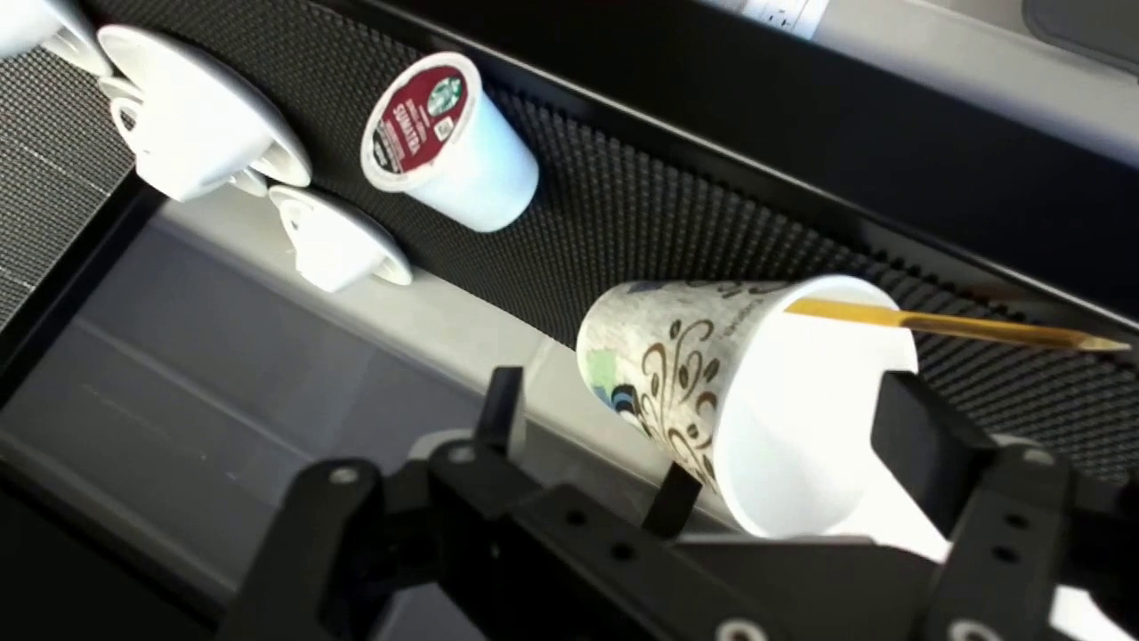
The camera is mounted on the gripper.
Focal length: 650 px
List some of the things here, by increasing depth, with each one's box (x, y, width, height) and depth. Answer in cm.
1. white coffee pod: [360, 53, 178, 179]; 20.8 cm
2. white ceramic cup: [577, 276, 340, 261]; 23.8 cm
3. white saucer: [98, 25, 213, 162]; 33.0 cm
4. white ceramic cup: [110, 97, 162, 104]; 34.9 cm
5. white coffee pod: [269, 185, 144, 107]; 46.5 cm
6. white saucer: [97, 76, 171, 122]; 47.7 cm
7. white saucer: [268, 185, 145, 101]; 50.6 cm

